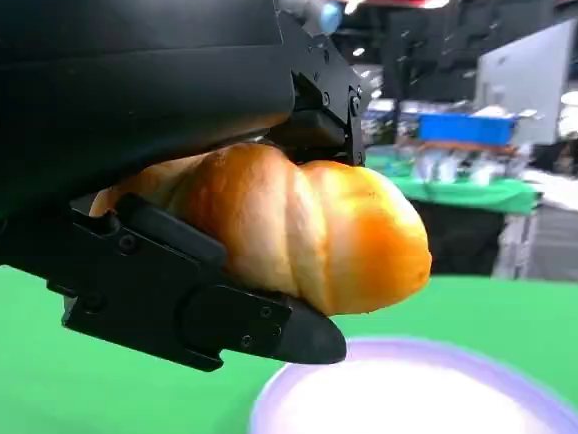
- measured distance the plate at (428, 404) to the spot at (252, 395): 13cm.
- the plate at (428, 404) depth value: 27cm.
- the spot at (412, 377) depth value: 29cm.
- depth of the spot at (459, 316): 43cm.
